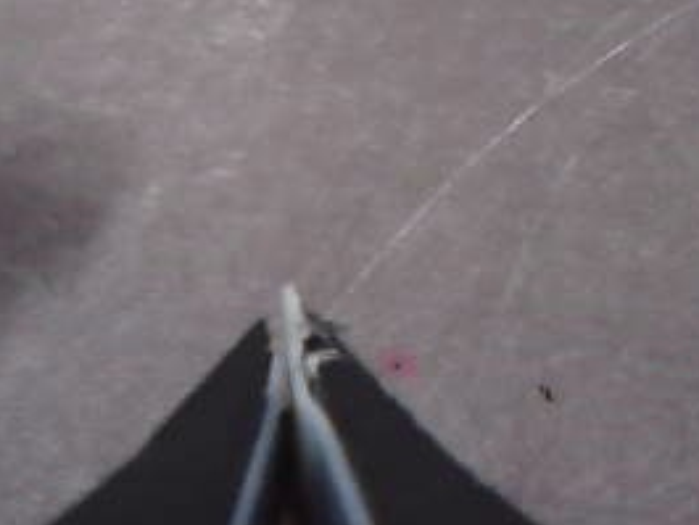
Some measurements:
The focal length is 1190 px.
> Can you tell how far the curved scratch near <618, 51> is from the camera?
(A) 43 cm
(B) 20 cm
(A) 43 cm
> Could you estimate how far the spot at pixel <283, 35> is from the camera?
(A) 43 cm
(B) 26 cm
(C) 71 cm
(A) 43 cm
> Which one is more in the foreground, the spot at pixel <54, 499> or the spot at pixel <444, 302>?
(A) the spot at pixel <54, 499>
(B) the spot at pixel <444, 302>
(A) the spot at pixel <54, 499>
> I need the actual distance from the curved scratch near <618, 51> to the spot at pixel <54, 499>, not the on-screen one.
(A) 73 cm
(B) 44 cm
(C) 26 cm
(C) 26 cm
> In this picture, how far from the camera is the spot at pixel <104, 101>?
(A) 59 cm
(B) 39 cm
(B) 39 cm
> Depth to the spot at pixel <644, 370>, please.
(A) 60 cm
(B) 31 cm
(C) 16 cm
(B) 31 cm
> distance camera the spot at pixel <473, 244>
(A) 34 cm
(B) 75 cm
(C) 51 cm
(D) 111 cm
(A) 34 cm
